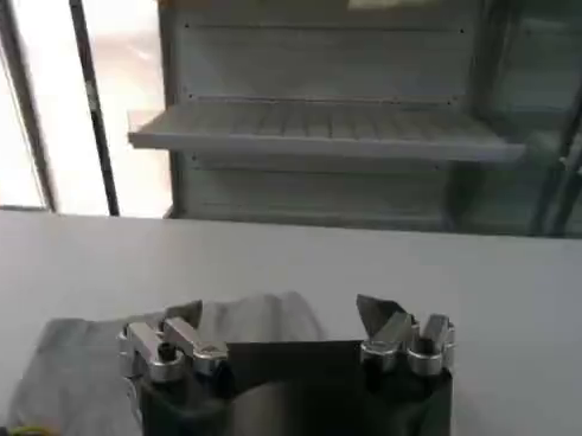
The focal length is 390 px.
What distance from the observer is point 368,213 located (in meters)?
1.345

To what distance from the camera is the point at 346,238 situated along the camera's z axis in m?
0.372

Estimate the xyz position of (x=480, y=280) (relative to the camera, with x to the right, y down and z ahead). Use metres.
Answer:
(0.152, 0.050, 0.320)

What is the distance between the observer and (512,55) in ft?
3.230

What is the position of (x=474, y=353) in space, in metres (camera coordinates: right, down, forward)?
(0.115, 0.085, 0.248)

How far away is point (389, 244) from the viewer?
1.202ft

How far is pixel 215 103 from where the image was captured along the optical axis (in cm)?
117.4

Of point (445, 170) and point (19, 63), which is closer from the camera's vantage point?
point (445, 170)

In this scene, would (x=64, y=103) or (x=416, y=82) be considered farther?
(x=64, y=103)

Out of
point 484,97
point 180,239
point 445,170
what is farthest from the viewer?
point 445,170

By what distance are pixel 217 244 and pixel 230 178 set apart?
3.244 feet

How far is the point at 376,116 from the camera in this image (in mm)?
1072

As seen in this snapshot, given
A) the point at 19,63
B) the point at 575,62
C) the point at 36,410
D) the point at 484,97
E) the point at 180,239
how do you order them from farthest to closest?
the point at 19,63, the point at 484,97, the point at 575,62, the point at 180,239, the point at 36,410

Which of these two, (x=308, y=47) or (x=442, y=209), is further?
(x=442, y=209)

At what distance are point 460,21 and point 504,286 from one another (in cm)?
103.9

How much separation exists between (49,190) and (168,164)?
0.746 metres

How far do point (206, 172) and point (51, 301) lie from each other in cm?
107.2

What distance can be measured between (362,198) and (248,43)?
0.603 meters

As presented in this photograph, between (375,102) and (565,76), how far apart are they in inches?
20.59

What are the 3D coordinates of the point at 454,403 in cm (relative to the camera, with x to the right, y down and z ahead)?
(8.9, 10.1, 21.4)

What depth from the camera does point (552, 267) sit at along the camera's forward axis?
1.118 feet

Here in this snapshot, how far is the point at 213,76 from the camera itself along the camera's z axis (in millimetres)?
1206

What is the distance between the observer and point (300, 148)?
89.7 cm
